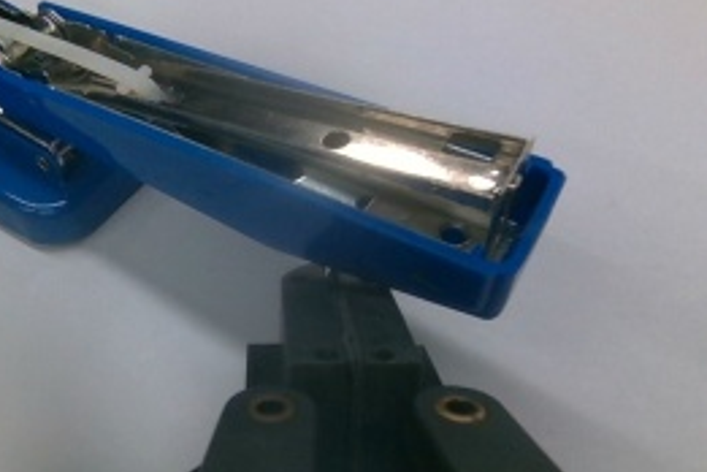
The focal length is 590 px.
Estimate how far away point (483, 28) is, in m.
0.185
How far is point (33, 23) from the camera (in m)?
0.124
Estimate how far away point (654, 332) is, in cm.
12.7
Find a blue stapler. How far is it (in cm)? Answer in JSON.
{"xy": [41, 107], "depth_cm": 11.5}
